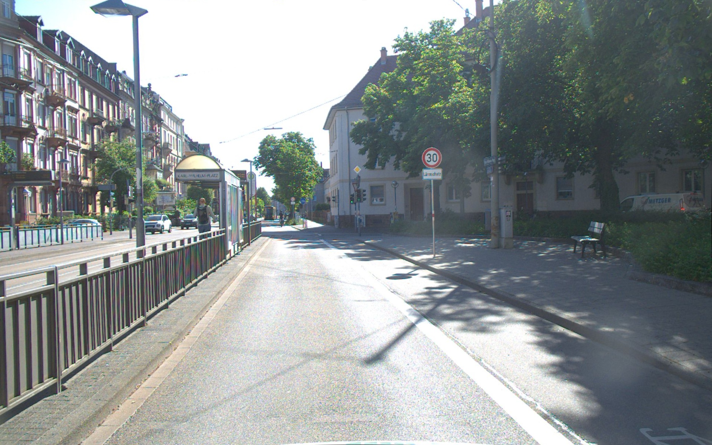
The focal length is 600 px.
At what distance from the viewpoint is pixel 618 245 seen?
16143 mm

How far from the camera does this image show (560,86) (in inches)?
1016

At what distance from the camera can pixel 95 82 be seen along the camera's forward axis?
66.1 meters

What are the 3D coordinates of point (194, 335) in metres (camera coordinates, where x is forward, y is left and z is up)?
(7.33, 2.05, -1.36)

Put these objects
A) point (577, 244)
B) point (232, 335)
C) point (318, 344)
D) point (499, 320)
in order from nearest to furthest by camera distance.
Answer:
point (318, 344) → point (232, 335) → point (499, 320) → point (577, 244)

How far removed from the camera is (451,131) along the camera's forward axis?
31341 millimetres

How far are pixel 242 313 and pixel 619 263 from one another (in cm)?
843

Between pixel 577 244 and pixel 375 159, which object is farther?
pixel 375 159

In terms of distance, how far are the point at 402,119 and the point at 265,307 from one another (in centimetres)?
3758

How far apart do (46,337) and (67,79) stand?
62086 millimetres

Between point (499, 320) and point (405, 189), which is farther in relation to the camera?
point (405, 189)

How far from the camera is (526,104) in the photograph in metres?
21.5

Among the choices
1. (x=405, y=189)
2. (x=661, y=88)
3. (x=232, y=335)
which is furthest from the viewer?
(x=405, y=189)

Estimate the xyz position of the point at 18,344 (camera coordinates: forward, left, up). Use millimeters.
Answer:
(4073, 2335, -817)

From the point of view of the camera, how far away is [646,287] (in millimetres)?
9790

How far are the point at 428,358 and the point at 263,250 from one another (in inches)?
696

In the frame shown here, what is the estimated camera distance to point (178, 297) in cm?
989

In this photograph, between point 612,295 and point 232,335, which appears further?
point 612,295

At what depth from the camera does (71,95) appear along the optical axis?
60.3m

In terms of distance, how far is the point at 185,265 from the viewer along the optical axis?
10.3 metres

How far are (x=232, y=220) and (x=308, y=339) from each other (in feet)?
37.9

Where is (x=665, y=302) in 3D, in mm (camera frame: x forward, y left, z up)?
(8574, -4354, -1134)

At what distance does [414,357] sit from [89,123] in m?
67.7
